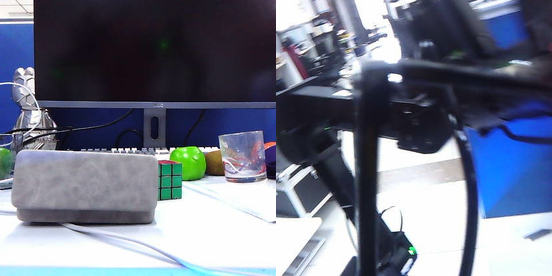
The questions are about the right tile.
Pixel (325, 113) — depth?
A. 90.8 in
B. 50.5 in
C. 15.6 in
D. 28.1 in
C
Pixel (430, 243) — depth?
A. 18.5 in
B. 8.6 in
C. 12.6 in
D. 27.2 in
D
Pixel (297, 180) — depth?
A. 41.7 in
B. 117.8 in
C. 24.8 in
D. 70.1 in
D
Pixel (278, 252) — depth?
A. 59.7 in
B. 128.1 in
A
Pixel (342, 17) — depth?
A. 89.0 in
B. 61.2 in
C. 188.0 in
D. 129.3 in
C
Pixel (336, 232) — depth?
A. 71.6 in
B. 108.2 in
A
